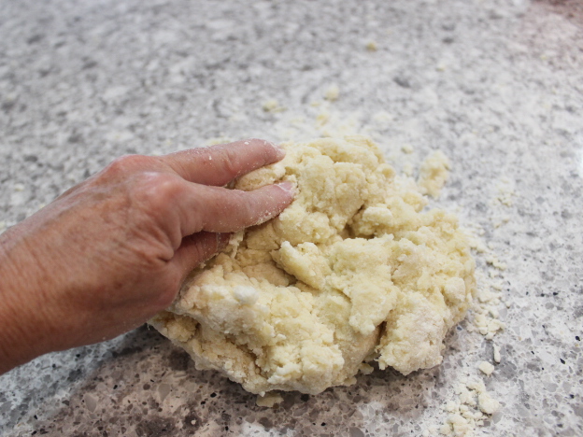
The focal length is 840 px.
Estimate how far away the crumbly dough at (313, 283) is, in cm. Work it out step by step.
Edges: (152, 319), (460, 319)
Physical span ≈ 15.2 cm
Apparent span = 460 - 152 = 308 px
Depth = focal length * physical span / apparent span = 840 * 15.2 / 308 = 41.5 cm
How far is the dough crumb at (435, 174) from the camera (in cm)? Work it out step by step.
Edges: (443, 153), (422, 193)
Physical span ≈ 2.7 cm
Apparent span = sqrt((443 - 422)^2 + (193 - 153)^2) = 45 px
Depth = focal length * physical span / apparent span = 840 * 2.7 / 45 = 50.4 cm
